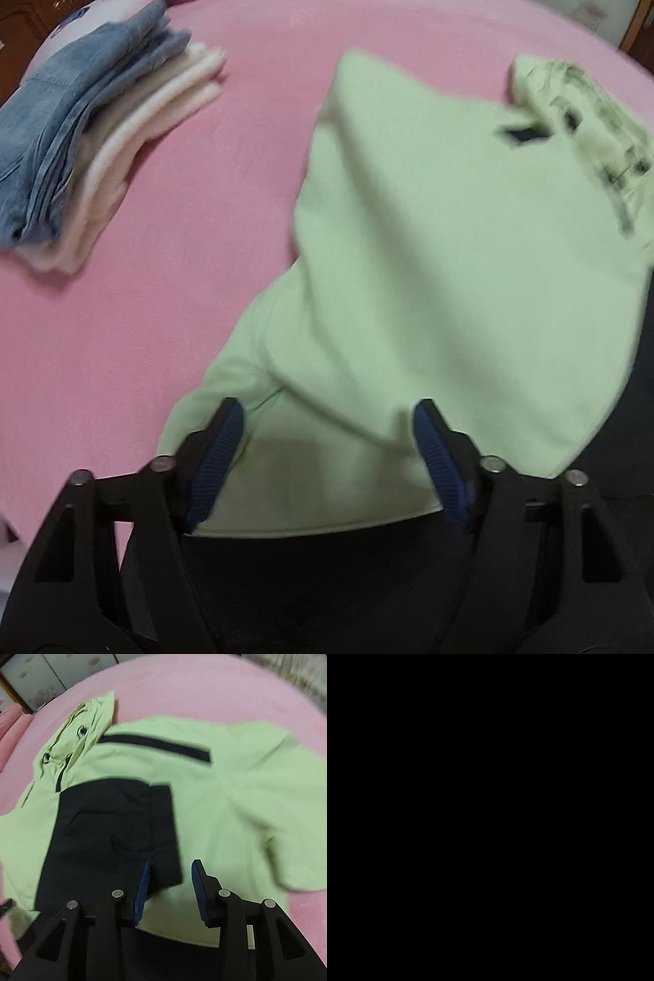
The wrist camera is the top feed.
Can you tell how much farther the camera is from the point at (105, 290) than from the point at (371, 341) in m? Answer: 0.061 metres more distance.
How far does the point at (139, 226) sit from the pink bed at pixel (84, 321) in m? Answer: Best guess: 0.097 metres.
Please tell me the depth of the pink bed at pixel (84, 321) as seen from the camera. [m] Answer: About 0.211 metres from the camera.
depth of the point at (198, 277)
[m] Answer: Looks like 0.208 metres.
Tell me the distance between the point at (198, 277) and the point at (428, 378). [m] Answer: I get 0.166 metres.
